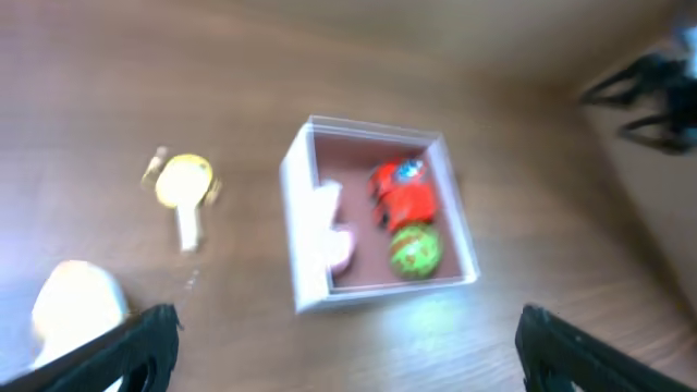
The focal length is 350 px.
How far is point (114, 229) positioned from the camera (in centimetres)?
35.3

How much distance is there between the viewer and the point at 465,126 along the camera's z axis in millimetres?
676

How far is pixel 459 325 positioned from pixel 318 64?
448mm

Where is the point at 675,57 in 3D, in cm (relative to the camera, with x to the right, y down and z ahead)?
(37.3, -15.9, 40.0)

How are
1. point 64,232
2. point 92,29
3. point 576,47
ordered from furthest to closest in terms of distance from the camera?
1. point 576,47
2. point 92,29
3. point 64,232

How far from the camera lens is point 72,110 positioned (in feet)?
1.258

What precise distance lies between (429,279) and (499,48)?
21.39 inches

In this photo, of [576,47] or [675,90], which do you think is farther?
[576,47]

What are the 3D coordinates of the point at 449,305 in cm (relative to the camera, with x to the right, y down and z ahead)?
(13.8, 15.0, 48.6)

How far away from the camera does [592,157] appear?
2.772 ft

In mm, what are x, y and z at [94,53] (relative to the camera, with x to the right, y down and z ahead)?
(-307, -172, 420)

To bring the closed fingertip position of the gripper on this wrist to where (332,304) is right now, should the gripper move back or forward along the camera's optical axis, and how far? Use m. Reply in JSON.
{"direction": "forward", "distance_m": 0.291}

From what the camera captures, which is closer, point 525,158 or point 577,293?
point 577,293

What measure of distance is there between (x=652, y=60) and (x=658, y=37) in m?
0.576

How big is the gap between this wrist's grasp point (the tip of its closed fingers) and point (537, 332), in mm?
48

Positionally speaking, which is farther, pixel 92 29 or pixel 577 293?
pixel 577 293

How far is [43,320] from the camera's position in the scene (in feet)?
0.892

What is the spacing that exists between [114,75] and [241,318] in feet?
1.066

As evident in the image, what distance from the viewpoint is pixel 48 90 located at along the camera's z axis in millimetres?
381

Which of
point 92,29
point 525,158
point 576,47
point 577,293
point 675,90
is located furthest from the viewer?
point 576,47

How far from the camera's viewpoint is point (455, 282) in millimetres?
399

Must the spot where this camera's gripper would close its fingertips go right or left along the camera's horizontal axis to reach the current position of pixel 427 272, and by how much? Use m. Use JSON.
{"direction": "right", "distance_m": 0.096}

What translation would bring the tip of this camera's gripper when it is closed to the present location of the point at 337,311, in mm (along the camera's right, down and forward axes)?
(-13, 101, 319)

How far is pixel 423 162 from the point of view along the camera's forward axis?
0.485 m

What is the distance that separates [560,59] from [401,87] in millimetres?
441

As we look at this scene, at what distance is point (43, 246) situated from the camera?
0.322m

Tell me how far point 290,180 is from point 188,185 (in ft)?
0.373
